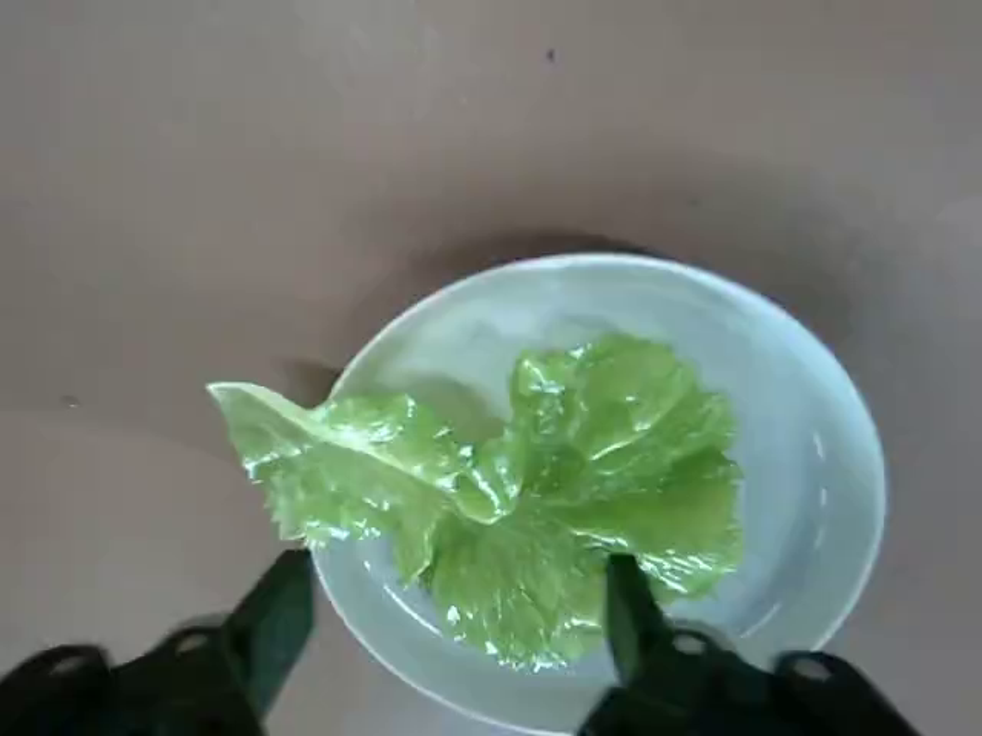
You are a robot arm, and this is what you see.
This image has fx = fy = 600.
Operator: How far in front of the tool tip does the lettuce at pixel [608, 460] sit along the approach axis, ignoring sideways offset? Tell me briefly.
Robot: Approximately 3.5 centimetres.
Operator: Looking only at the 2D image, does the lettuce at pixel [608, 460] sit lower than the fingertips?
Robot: No.
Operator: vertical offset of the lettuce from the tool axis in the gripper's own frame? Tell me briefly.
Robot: About 2.0 centimetres up.
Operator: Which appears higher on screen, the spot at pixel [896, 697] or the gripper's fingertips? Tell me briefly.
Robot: In the frame, the gripper's fingertips appear higher than the spot at pixel [896, 697].
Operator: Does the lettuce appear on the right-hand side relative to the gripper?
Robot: Yes.
